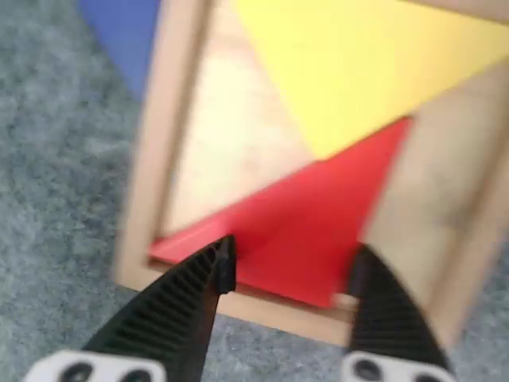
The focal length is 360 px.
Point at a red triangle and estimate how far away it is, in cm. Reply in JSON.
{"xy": [296, 230], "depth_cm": 12.2}
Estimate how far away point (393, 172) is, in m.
0.12
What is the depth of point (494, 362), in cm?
12.8
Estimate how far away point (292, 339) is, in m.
0.14
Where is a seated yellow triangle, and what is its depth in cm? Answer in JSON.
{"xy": [352, 64], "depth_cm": 10.7}
